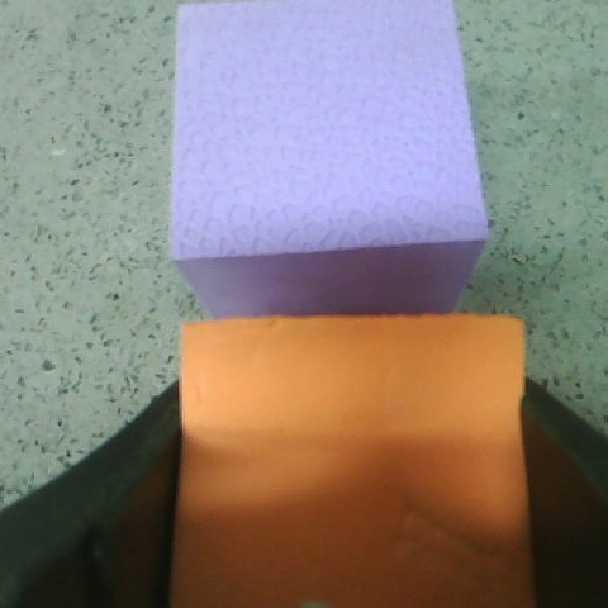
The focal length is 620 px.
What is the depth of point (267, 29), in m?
0.135
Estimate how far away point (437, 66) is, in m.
0.130
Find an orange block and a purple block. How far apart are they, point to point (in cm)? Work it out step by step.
Orange block: pixel (352, 475), depth ≈ 9.7 cm
Purple block: pixel (329, 195), depth ≈ 11.9 cm
Difference across the image ≈ 4.7 cm
Depth difference = 11.9 - 9.7 = 2.2 cm
Straight-line distance = √(difference across the image² + depth difference²) = √(4.7² + 2.2²) = 5.2 cm
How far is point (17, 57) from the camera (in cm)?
20.7
